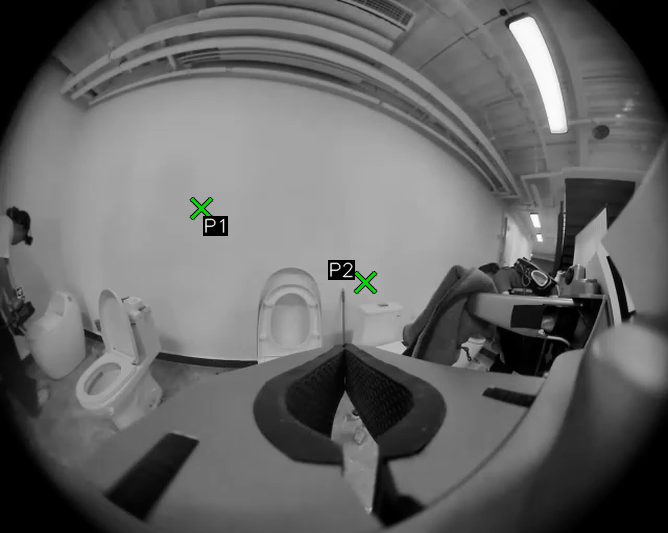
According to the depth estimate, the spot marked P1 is 68.0 cm from the camera.
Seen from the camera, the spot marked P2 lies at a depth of 107.5 cm.
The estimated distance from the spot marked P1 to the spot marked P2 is 111.0 cm.
